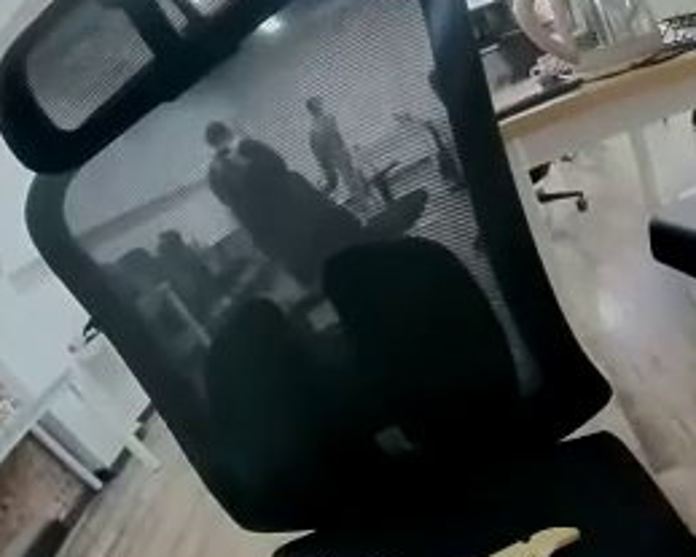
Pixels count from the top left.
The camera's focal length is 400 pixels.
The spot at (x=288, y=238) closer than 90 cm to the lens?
Yes.

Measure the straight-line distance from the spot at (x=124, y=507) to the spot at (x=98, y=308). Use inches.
82.9 in.

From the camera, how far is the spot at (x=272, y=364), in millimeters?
417 mm.

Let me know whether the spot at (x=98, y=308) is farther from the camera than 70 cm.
No.

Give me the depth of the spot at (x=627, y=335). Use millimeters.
1088 mm.

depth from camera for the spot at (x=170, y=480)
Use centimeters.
186.2 cm.

